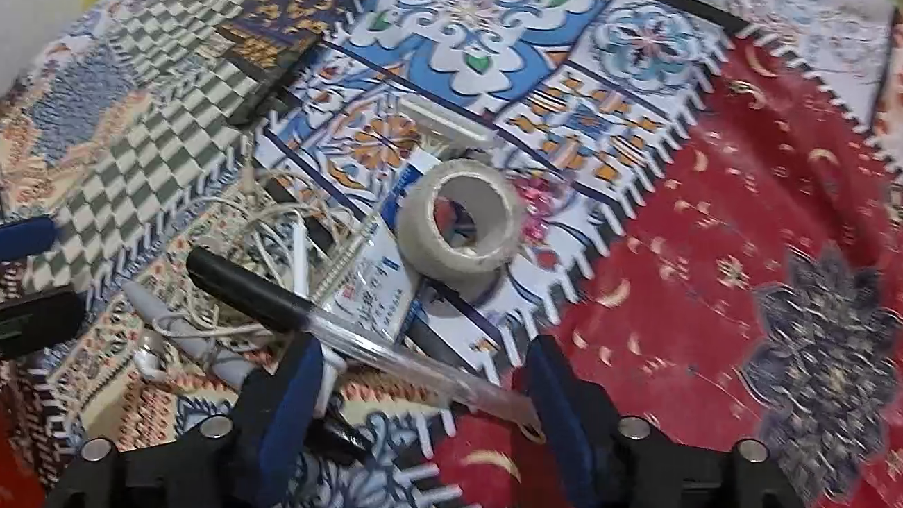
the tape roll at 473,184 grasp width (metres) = 0.042
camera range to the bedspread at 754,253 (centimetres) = 13.4
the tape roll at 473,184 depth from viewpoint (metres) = 0.139
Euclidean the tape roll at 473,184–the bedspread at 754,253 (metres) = 0.120
